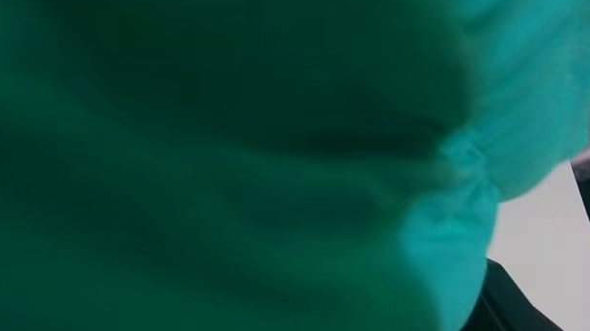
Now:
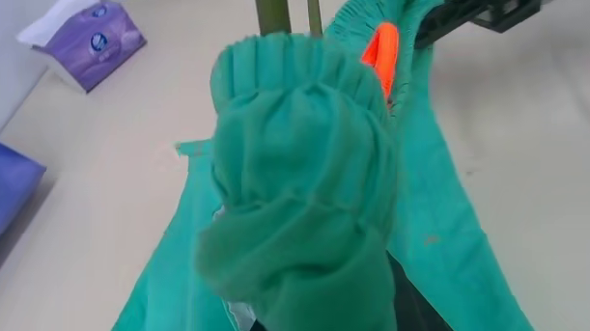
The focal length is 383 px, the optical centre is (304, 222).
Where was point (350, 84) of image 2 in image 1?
moved
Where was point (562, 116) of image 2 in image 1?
out of view
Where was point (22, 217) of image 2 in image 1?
out of view
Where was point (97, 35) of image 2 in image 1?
out of view
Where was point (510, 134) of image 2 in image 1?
out of view
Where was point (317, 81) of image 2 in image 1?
moved
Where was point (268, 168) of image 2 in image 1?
moved
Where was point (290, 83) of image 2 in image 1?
moved
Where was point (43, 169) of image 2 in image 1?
out of view
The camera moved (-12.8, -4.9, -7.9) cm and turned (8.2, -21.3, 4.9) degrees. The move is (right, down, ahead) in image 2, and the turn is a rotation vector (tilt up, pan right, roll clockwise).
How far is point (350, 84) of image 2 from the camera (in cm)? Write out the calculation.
In image 1: it moved, so can't triangulate
Depth by eye: about 7.2 cm
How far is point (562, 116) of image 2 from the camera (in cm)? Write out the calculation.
In image 1: out of view, so can't triangulate
Depth by eye: about 25.4 cm
